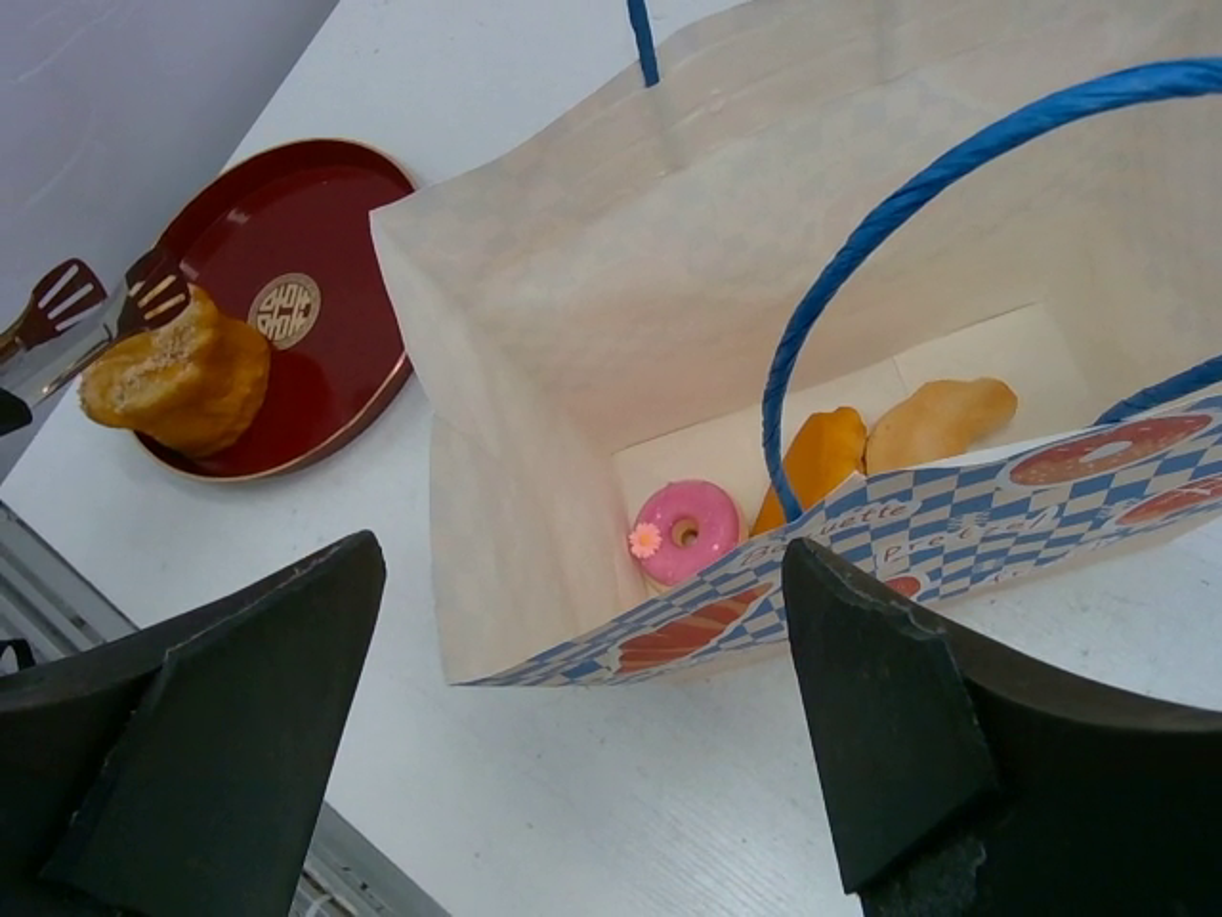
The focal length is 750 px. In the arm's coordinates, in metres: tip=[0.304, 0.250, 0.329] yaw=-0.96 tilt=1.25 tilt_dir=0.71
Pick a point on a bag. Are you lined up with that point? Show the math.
Bag: pixel (596, 287)
Spot straight below the gripper: (657, 607)
Offset right in the image ≈ -0.035 m
Offset up in the image ≈ 0.143 m
Image right, in the arm's axes = (cos(yaw), sin(yaw)) = (cos(-0.96), sin(-0.96)) = (0.574, -0.819)
Image up, in the arm's axes = (-sin(yaw), cos(yaw)) = (0.819, 0.574)
Move = offset right * image right + offset up * image up = -0.035 * (0.574, -0.819) + 0.143 * (0.819, 0.574) = (0.097, 0.111) m
Target = tip + move = (0.304, 0.250) + (0.097, 0.111) = (0.401, 0.361) m
Length of the move = sqrt(0.097^2 + 0.111^2) = 0.147 m
Lined up (within 0.02 m)? 0.147 >= 0.02, so no
